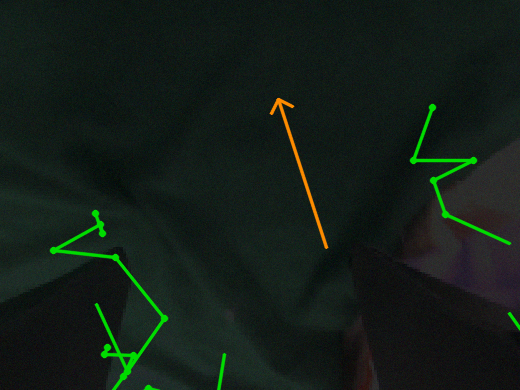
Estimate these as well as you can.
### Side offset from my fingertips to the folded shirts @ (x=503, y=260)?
Just about 3.9 inches to the right.

